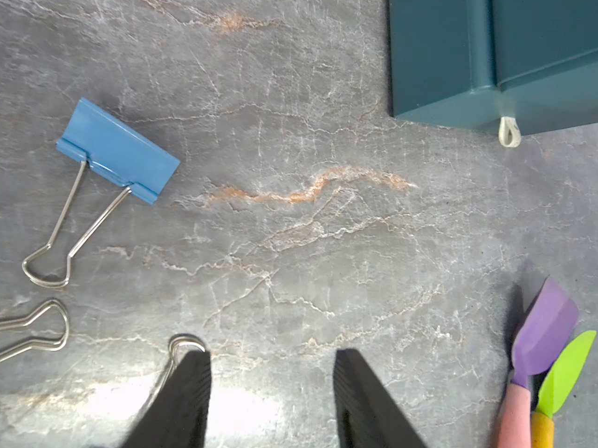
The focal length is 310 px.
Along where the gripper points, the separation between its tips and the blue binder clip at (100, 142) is 7.8 centimeters.
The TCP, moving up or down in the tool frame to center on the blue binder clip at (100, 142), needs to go 3.9 centimeters up.
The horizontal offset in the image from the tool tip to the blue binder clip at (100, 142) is 7.8 centimeters to the left.
